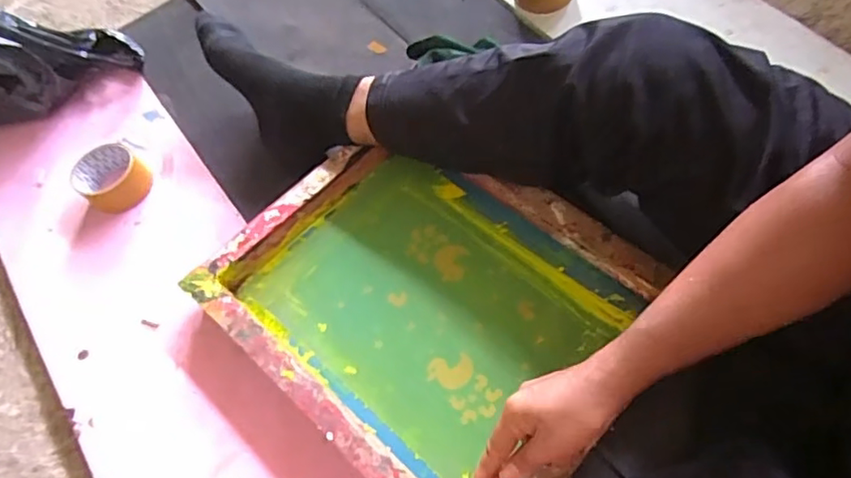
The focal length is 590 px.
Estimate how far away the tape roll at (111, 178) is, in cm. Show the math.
Edges: (86, 153), (138, 204)
Real size ~ 9.8 cm
Size in the image = sqrt((138 - 86)**2 + (204 - 153)**2) = 73 px
Depth = focal length * real size / size in the image = 590 * 9.8 / 73 = 79.2 cm
